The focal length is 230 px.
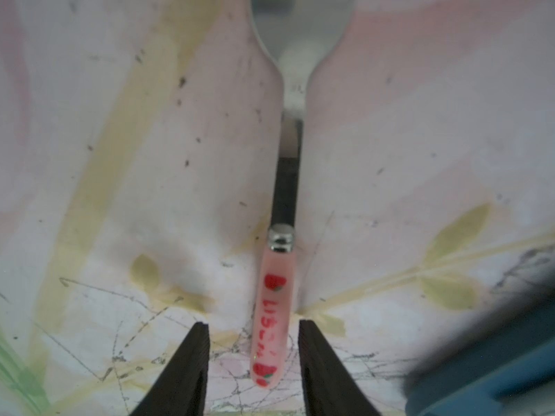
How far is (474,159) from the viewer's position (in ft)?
0.24

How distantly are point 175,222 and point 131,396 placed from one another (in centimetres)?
12.9

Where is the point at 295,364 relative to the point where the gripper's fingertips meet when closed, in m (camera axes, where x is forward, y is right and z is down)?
(0.027, 0.018, 0.026)

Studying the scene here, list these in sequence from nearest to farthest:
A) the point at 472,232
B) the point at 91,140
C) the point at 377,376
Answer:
the point at 91,140 → the point at 472,232 → the point at 377,376

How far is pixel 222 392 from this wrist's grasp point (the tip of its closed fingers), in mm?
70

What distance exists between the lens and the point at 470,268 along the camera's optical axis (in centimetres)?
9.4

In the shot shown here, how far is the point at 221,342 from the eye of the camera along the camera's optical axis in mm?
112

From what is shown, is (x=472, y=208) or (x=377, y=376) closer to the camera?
(x=472, y=208)

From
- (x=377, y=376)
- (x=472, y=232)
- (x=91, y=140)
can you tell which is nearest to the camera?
(x=91, y=140)

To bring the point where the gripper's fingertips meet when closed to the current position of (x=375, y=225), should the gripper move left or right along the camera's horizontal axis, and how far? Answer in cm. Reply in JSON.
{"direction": "right", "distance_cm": 4.2}

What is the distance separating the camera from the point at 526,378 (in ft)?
0.41

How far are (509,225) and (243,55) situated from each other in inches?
3.88

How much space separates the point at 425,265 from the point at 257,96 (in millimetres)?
83

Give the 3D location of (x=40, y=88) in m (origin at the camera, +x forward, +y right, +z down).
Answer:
(0.055, -0.063, -0.030)

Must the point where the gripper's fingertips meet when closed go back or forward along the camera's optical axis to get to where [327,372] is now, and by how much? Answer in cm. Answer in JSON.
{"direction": "back", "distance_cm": 2.6}

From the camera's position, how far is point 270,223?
0.07 meters

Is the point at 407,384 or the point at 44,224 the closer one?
the point at 44,224

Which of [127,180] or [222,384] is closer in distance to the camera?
[127,180]

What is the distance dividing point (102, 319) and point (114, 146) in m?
0.08

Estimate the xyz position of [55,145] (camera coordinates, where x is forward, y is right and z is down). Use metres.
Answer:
(0.062, -0.066, -0.017)

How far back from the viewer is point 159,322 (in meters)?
0.10

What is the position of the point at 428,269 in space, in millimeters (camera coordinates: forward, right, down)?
(94, 56, 21)

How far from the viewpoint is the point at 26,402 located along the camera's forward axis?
137 millimetres

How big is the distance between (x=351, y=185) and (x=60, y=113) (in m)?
0.09

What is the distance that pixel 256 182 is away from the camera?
0.07m

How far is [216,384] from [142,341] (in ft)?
0.16

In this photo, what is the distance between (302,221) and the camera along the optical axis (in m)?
0.08
